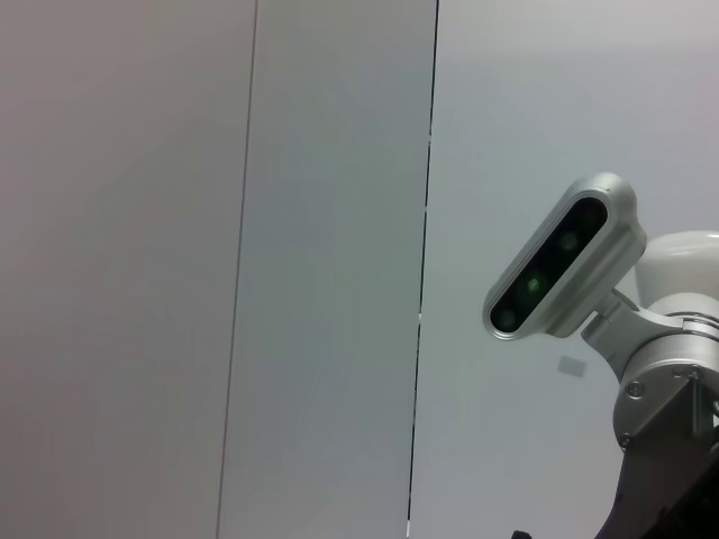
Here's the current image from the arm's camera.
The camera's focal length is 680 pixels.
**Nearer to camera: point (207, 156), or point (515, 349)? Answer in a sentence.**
Point (207, 156) is closer to the camera.

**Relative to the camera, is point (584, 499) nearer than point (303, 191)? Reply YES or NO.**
NO

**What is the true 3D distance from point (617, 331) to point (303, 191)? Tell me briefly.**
Estimated: 398 mm.

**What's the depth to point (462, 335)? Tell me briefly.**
880 mm, roughly.

